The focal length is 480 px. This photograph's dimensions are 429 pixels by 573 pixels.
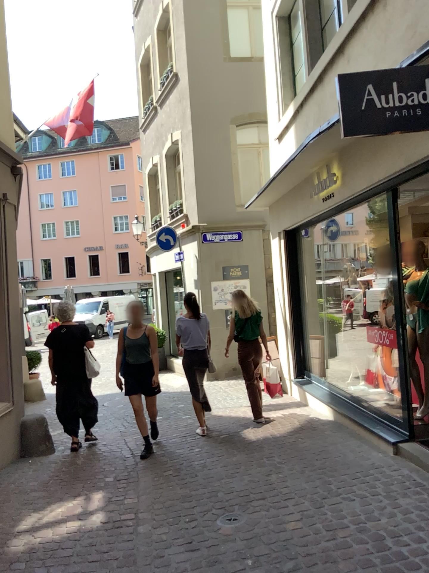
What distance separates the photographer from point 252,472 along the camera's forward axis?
4027mm

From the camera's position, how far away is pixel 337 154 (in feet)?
14.8

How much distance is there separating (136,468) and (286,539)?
215cm

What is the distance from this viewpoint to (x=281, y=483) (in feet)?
12.1

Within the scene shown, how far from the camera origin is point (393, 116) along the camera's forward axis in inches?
107

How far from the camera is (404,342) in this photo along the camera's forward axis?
402 centimetres

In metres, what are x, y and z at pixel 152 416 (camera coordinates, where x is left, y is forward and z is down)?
(0.65, 4.88, 1.35)

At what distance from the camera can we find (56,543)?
9.81 ft

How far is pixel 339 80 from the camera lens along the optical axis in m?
2.83

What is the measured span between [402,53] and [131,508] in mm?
3851

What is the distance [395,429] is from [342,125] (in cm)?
283

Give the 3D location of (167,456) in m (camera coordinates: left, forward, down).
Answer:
(0.48, 4.80, 1.73)

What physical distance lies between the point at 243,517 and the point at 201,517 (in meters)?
0.30

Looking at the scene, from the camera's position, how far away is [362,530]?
2814 millimetres

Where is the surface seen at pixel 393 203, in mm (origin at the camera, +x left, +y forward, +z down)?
(-1523, 4070, -694)

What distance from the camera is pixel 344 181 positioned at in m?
4.63
